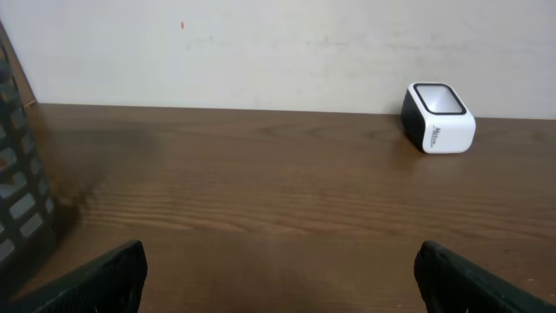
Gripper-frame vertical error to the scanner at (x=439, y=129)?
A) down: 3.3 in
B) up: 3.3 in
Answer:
A) down: 3.3 in
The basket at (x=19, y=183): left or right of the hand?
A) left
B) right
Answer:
A) left
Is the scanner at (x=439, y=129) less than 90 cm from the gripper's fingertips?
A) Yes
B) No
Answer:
A) Yes
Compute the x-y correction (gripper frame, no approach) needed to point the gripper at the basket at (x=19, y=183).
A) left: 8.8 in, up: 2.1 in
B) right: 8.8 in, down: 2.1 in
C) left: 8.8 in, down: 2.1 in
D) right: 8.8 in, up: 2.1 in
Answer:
C) left: 8.8 in, down: 2.1 in
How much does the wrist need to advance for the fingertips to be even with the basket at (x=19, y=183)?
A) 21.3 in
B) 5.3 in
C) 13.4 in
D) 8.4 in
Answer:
B) 5.3 in
